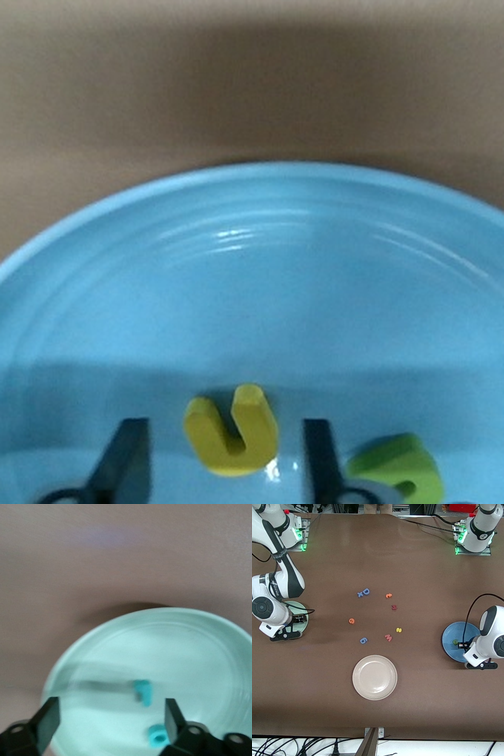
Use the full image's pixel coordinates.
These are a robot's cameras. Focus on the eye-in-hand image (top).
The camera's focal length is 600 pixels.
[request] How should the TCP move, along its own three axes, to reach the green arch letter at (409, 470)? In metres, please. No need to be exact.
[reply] 0.05 m to the right; 0.01 m down; 0.00 m forward.
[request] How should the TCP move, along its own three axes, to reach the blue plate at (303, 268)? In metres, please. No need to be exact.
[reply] 0.02 m to the right; 0.05 m up; 0.01 m back.
